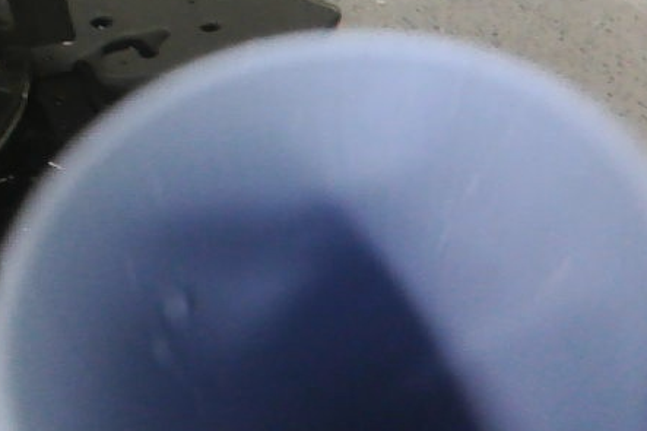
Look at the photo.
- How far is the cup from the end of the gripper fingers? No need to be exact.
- About 14 millimeters.
